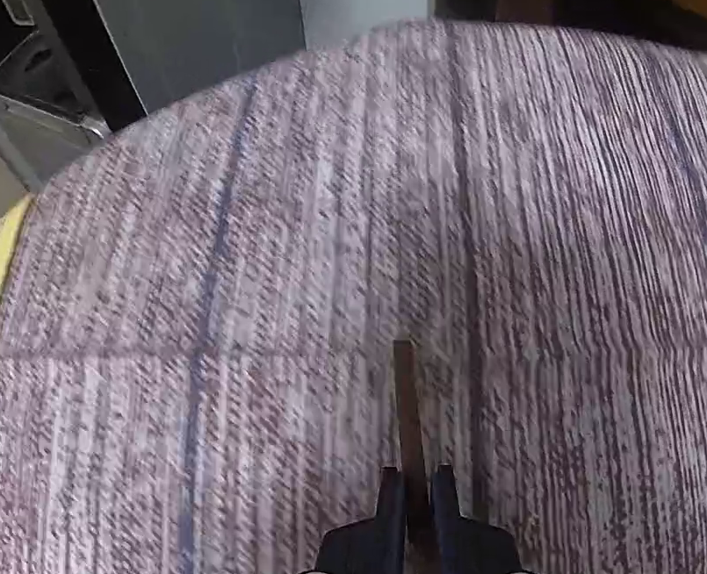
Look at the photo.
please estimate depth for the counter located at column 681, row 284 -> 14.7 cm
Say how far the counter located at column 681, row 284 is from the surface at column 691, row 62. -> 12.5 cm
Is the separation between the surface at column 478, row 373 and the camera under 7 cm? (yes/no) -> no
